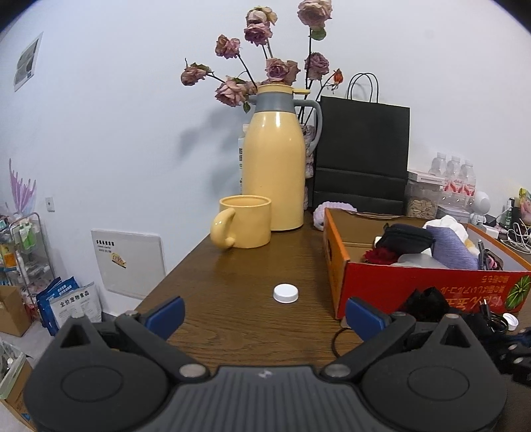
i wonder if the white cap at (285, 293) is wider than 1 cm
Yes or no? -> Yes
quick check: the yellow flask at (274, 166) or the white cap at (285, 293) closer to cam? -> The white cap
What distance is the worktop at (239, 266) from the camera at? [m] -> 0.374 m
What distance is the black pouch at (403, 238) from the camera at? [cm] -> 29.1 cm
